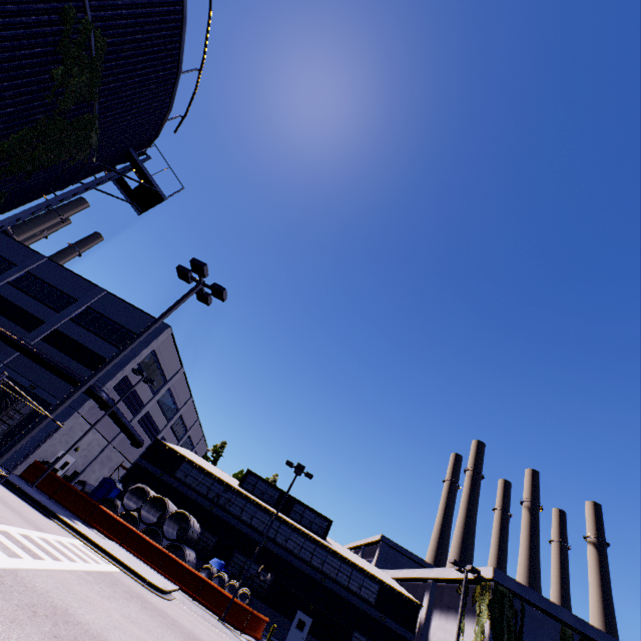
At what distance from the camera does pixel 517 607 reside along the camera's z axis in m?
22.8

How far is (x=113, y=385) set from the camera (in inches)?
1086

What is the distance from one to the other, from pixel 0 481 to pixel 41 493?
18.9 meters

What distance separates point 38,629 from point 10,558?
12.8ft

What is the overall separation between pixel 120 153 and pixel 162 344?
23.3 metres

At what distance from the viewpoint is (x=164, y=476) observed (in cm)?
3178

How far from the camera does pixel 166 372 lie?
35.0 m

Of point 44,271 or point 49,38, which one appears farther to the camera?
point 44,271

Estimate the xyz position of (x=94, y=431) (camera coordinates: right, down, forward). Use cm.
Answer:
(-2007, 984, 2848)

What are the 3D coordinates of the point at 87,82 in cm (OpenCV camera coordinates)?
(-585, -597, 805)

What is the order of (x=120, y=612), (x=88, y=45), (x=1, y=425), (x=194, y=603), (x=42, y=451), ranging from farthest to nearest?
1. (x=42, y=451)
2. (x=194, y=603)
3. (x=1, y=425)
4. (x=120, y=612)
5. (x=88, y=45)

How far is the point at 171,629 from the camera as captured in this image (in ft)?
41.6

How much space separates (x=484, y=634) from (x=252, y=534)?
63.6 ft

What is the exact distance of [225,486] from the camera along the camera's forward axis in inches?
1266

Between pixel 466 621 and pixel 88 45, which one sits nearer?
pixel 88 45

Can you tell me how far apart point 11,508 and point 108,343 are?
17.0 meters

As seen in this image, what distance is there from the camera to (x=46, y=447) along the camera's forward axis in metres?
23.9

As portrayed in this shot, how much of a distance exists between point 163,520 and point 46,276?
86.9 feet

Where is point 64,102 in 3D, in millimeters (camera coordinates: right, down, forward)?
(-6272, -5339, 7855)

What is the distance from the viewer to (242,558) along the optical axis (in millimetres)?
29047

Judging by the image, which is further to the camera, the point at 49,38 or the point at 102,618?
the point at 102,618

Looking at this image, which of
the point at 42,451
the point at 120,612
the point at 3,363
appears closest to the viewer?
the point at 120,612

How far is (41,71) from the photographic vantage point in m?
7.06
